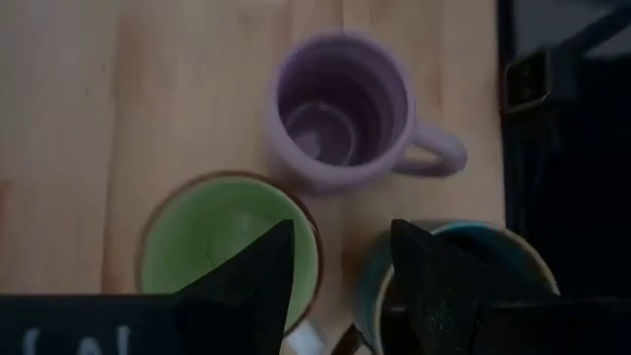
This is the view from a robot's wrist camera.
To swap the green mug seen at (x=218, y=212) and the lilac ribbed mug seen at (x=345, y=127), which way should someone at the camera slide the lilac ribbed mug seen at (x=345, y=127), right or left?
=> Left
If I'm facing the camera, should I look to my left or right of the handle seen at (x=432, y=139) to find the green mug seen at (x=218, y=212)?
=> Right
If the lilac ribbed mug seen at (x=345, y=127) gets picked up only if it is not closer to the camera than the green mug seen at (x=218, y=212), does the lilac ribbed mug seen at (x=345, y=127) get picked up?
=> Yes
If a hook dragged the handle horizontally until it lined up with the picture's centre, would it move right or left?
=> Left
